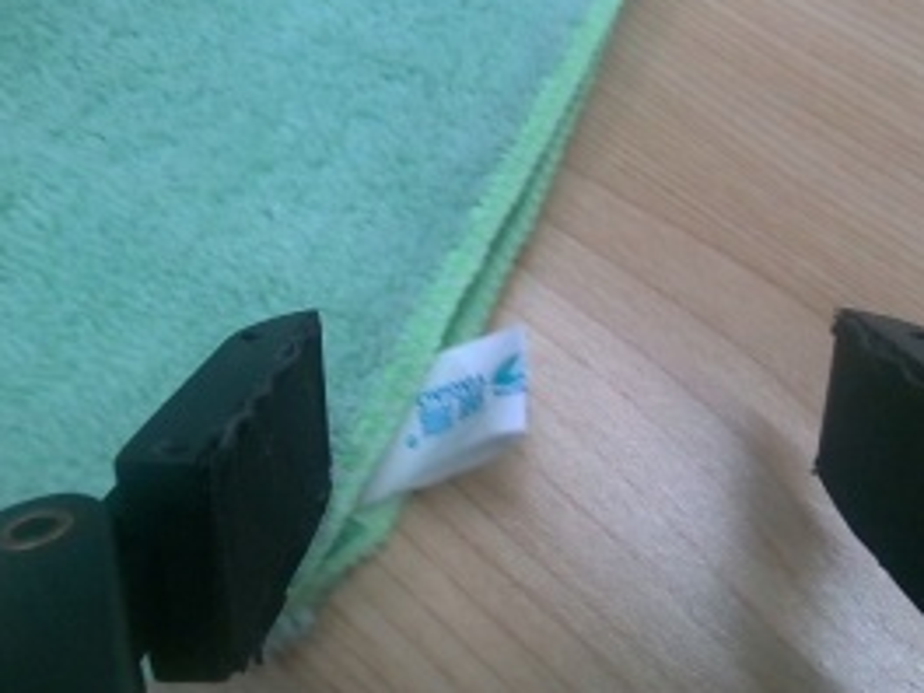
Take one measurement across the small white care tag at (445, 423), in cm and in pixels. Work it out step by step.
Physical size ≈ 1.6 cm
Edges: (427, 377), (464, 471)
Apparent size = √((464 − 427)² + (471 − 377)²) = 101 px
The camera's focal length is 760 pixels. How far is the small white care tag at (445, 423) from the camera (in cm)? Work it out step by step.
Distance from the camera = focal length × physical size ÷ apparent size = 760 × 1.6 ÷ 101 = 12.0 cm
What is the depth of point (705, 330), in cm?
12.8
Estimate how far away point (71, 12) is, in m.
0.159
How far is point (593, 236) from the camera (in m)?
0.136
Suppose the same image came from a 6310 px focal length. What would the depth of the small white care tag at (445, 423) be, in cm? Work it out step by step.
Distance from the camera = focal length × physical size ÷ apparent size = 6310 × 1.6 ÷ 101 = 100.0 cm
